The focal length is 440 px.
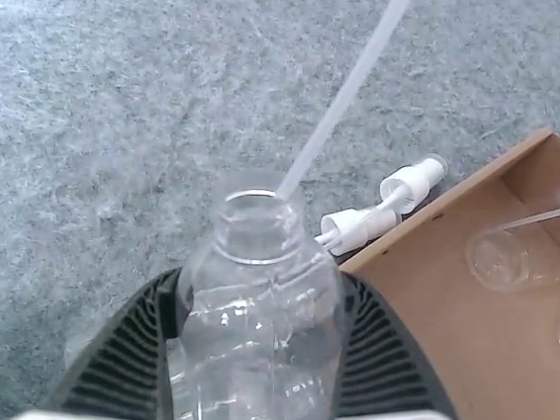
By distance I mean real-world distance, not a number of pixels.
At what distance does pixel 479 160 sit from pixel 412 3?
135 millimetres

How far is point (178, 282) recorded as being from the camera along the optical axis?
0.125m

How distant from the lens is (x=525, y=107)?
12.39 inches

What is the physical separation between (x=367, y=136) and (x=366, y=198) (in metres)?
0.043

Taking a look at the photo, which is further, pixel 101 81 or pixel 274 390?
pixel 101 81

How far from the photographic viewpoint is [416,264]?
0.863ft

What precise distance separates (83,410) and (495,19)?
377 mm

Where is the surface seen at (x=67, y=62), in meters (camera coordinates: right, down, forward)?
(-0.133, -0.092, 0.281)

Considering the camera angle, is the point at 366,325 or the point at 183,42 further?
the point at 183,42

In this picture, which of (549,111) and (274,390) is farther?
(549,111)

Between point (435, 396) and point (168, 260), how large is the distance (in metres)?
0.180

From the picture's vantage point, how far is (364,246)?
0.255 metres

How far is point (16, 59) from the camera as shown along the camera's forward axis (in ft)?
0.916

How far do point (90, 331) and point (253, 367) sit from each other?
5.25 inches

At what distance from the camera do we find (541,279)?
269 mm

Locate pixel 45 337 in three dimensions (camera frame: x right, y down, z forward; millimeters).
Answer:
(-116, 63, 220)

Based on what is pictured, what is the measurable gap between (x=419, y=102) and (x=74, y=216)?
9.00 inches

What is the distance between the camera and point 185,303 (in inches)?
4.71

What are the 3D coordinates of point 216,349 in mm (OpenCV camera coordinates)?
(-17, 38, 122)

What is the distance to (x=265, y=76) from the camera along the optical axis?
294 mm

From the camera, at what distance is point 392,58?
31.5 centimetres
